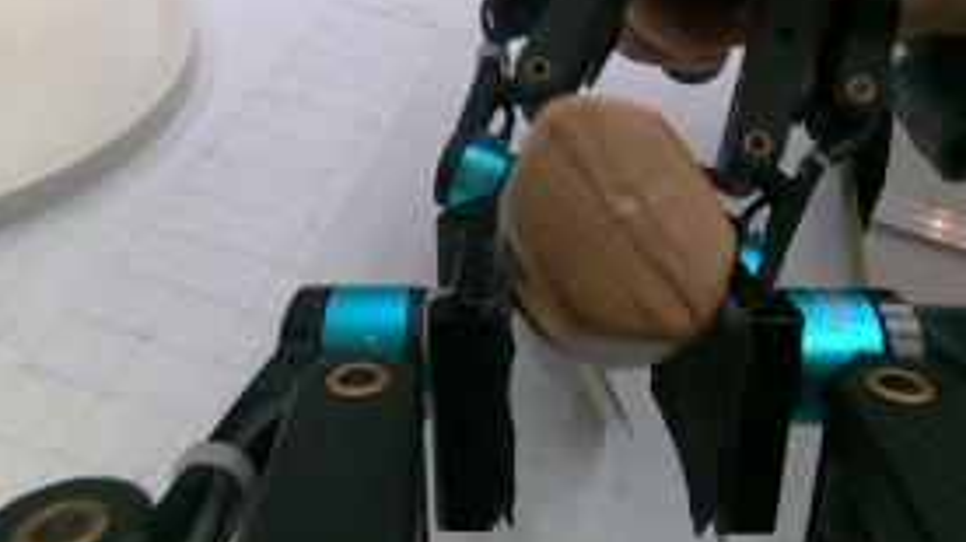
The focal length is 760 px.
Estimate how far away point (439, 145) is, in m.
0.300
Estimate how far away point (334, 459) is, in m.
0.060
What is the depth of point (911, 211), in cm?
132.7
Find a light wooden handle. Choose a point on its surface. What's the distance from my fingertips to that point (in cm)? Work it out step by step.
Where the fingertips would meet: pixel (572, 273), depth ≈ 11.4 cm
Light wooden handle: pixel (617, 232), depth ≈ 8.0 cm
Ahead = object depth − fingertip depth = 8.0 − 11.4 = -3.4 cm
Right of the fingertips ≈ 0.2 cm
Down from the fingertips ≈ -0.6 cm
Distance = √(ahead² + right² + down²) = √((-3.4)² + 0.2² + (-0.6)²) = 3.5 cm
